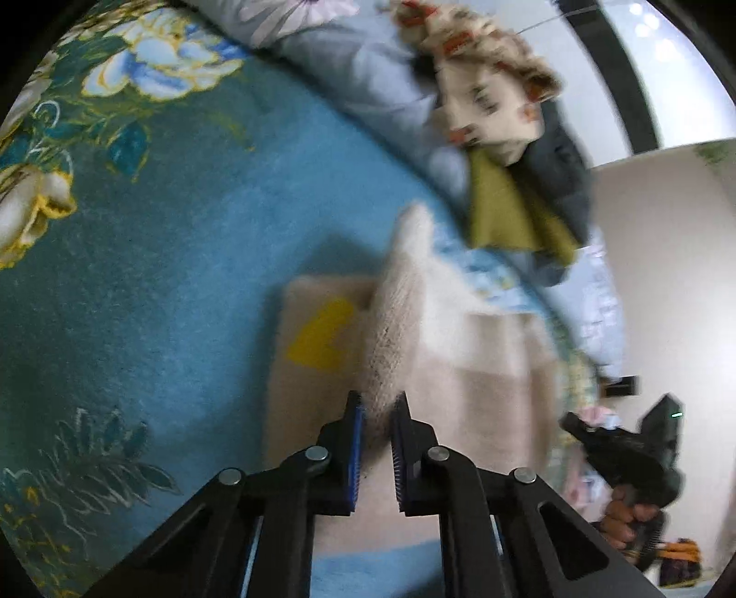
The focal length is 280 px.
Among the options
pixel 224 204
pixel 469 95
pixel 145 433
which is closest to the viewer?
pixel 145 433

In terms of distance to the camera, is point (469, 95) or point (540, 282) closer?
point (469, 95)

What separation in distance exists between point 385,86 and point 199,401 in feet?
0.915

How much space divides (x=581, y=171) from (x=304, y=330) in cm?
43.6

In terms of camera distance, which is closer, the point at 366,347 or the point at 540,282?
the point at 366,347

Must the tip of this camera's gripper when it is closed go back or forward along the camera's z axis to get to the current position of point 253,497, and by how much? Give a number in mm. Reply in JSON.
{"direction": "back", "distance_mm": 71}

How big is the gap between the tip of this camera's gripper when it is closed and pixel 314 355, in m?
0.048

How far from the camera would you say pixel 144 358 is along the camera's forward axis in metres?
0.112

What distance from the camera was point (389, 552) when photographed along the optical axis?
0.195 m

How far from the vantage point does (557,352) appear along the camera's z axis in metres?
0.529

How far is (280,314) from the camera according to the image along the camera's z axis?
166 millimetres

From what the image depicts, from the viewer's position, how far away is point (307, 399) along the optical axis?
15.6 cm

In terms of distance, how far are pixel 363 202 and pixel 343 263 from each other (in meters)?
0.063

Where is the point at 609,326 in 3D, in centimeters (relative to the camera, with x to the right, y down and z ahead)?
(92.8, 1.6, 81.9)

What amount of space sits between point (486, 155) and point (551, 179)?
0.330 ft

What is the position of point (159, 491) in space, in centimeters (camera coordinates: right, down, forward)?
(-11.5, 9.2, 10.1)

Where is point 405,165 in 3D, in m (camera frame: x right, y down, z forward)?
(0.035, -0.165, 0.264)

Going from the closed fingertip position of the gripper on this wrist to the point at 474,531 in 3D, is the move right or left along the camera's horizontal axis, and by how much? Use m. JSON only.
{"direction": "right", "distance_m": 0.023}

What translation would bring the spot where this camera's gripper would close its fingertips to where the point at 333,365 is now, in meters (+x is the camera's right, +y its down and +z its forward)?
(-0.022, -0.010, 0.032)

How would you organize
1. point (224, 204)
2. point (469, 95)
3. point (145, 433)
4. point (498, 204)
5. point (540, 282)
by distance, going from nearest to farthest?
point (145, 433)
point (224, 204)
point (469, 95)
point (498, 204)
point (540, 282)

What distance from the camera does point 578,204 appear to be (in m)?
0.296

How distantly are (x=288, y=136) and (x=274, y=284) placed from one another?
124 millimetres

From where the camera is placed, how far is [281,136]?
0.582 feet

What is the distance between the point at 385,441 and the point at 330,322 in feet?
0.267

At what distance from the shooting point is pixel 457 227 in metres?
0.311

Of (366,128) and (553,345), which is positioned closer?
(366,128)

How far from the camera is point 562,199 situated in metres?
0.289
